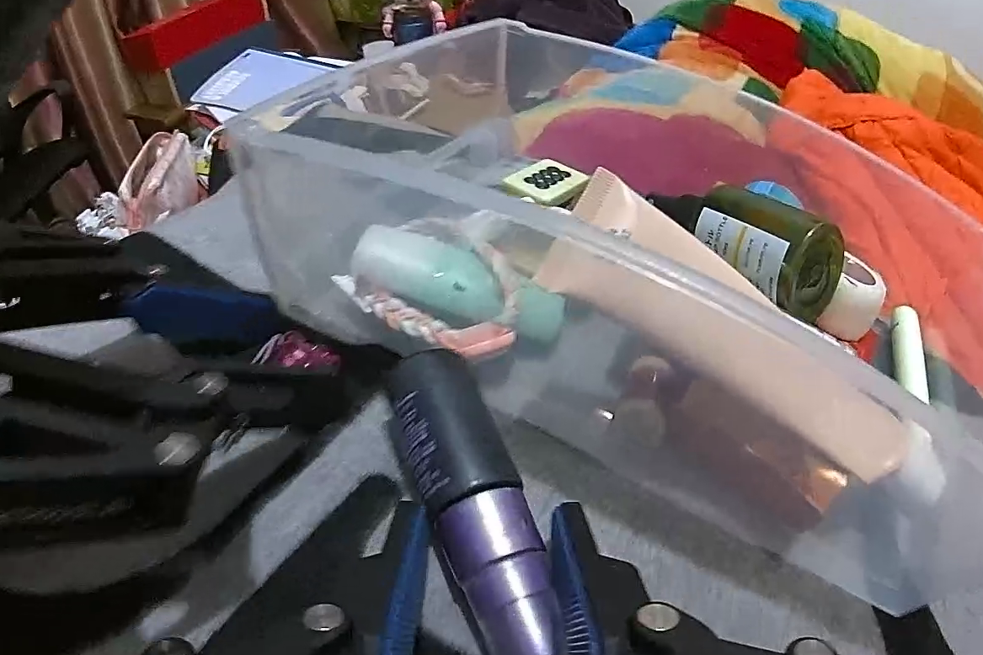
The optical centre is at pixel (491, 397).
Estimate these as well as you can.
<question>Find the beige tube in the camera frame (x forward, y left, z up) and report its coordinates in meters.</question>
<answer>0.090, -0.041, 0.015</answer>
